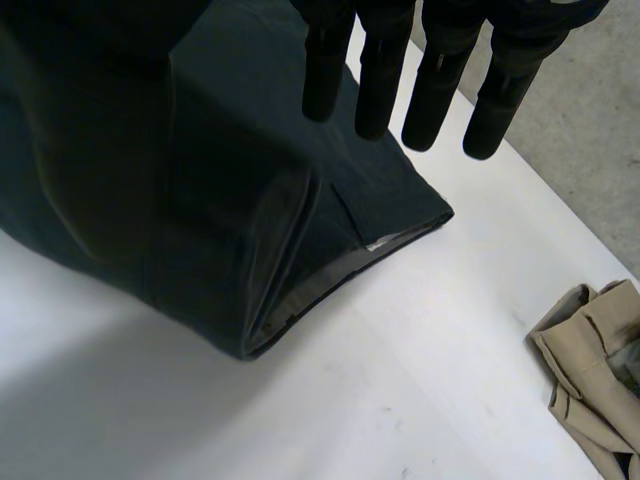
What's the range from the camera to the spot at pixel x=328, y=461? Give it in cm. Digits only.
19.8

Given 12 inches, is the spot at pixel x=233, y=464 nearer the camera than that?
Yes.

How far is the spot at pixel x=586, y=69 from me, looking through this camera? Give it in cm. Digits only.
57.5

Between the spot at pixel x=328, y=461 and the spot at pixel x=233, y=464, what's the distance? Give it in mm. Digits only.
51

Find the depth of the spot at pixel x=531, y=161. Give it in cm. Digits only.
66.2

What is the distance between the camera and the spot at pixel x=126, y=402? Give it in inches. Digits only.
6.6

